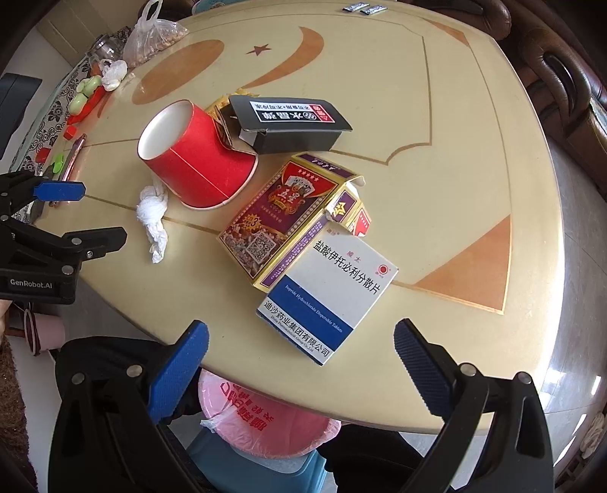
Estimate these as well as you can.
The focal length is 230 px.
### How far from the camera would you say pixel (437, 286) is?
About 16.0 centimeters.

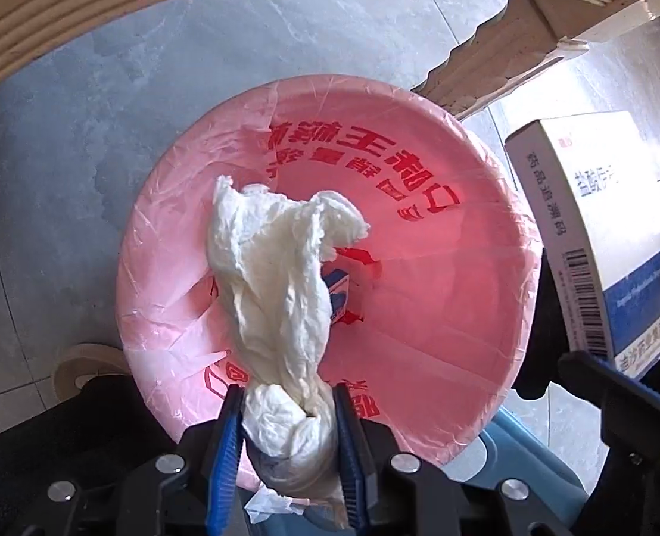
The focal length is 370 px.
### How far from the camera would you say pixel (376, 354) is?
About 35.5 centimeters.

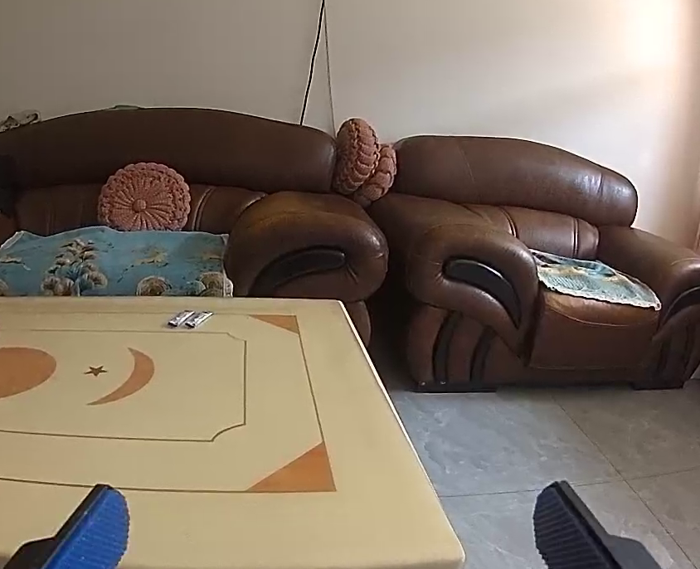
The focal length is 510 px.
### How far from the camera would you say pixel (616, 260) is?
About 212.7 centimeters.

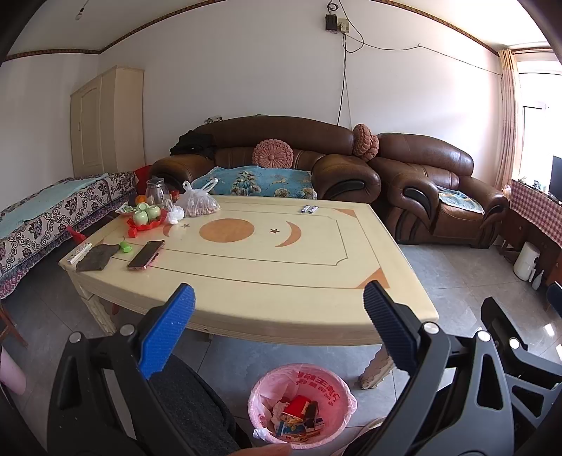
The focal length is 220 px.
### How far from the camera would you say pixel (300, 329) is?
About 42.7 centimeters.

